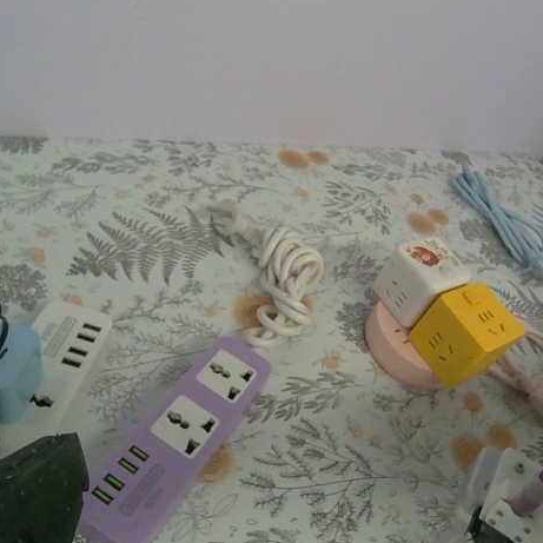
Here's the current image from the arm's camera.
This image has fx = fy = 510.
Starting from the middle of the photo, should the arm slide right or left to avoid the purple power strip seen at (x=146, y=478)? -> Right
Swiping the purple power strip seen at (x=146, y=478) toward the gripper: left or right, from the camera's view? -> Right
